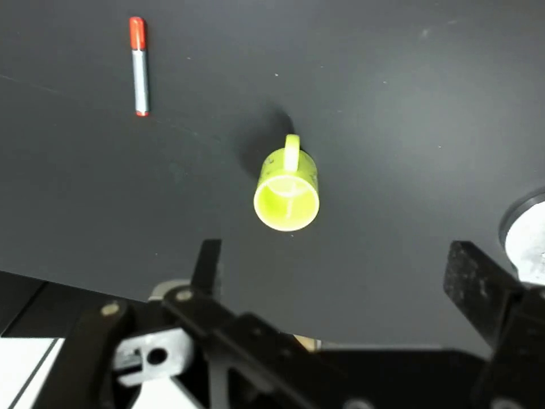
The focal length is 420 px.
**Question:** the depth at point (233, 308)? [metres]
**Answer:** 0.815 m

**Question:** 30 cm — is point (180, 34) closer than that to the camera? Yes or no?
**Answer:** no

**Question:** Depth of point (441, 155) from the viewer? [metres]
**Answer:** 0.615 m

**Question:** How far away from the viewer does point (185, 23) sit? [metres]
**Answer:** 0.545 m

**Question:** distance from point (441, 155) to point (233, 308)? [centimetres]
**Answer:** 46.9 cm

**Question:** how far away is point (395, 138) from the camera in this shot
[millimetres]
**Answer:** 607 mm

